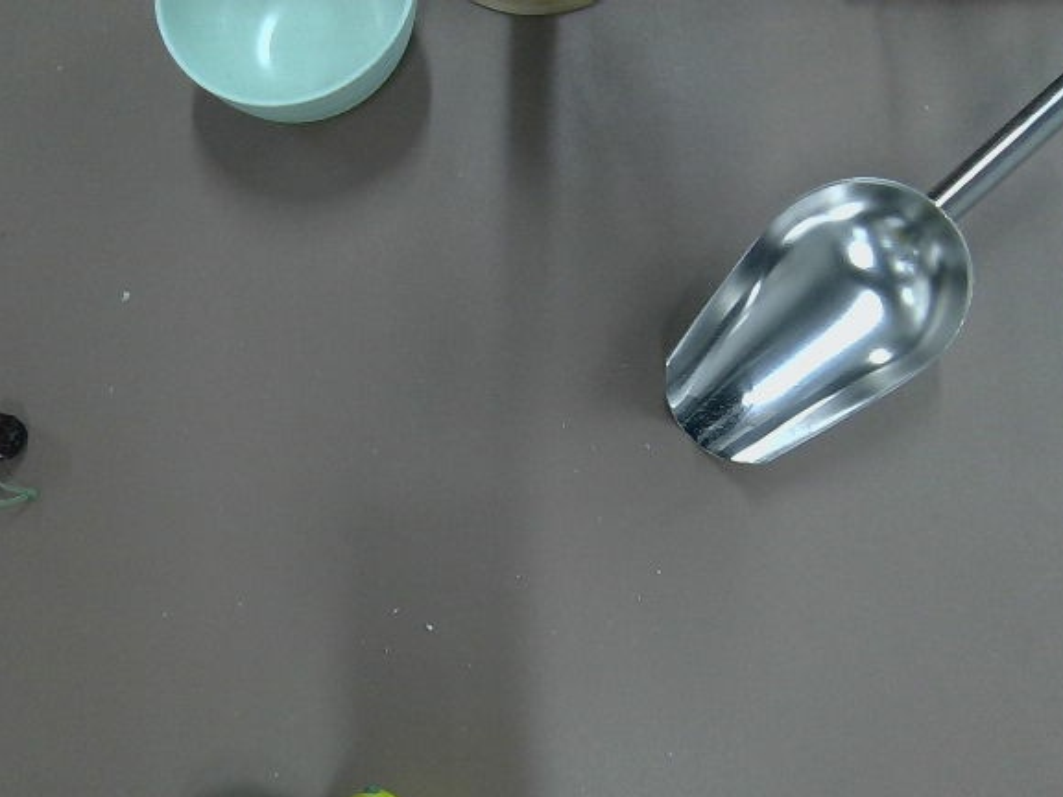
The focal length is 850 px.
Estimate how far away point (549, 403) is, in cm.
44.2
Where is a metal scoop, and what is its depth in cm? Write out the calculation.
Position in the image: (851, 294)
Edges: (848, 179), (946, 345)
Span in the image = sqrt((946 - 848)^2 + (345 - 179)^2) = 193 px
True span: about 9.1 cm
Depth = focal length * true span / span in the image = 850 * 9.1 / 193 = 40.1 cm
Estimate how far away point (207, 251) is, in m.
0.472
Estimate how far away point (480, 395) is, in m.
0.447
